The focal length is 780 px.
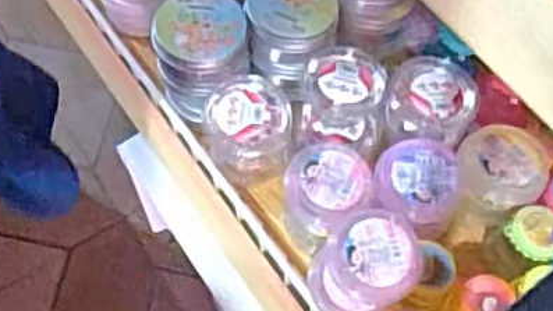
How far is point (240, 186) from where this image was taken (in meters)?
0.593

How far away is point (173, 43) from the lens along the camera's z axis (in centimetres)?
54.2

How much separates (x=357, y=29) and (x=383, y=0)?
38 mm

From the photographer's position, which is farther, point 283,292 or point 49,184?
point 283,292

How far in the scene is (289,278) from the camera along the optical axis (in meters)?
0.573

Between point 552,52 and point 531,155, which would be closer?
point 552,52

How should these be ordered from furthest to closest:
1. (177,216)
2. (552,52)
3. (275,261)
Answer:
(177,216) → (275,261) → (552,52)

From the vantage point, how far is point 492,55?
229 mm

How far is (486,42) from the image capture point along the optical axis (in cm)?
23.0

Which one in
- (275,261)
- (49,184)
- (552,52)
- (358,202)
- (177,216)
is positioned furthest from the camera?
(177,216)

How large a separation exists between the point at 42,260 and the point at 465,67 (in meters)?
0.390

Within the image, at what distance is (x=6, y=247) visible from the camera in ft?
2.237

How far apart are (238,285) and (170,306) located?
0.094m

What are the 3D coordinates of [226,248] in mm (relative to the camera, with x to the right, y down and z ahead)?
(-40, 73, 615)

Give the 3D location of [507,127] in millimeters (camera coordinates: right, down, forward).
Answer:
(157, -20, 557)

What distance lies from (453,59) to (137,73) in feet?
0.823

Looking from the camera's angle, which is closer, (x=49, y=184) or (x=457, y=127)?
(x=49, y=184)

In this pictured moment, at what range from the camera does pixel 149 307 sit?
67.5 centimetres

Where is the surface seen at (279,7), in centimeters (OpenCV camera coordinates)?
(0.2, -10.9, 57.3)

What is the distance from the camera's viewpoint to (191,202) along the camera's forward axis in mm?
635

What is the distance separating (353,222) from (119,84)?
0.263 m

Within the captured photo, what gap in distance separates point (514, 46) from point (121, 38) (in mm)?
478

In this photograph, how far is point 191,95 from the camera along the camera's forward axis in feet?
1.903
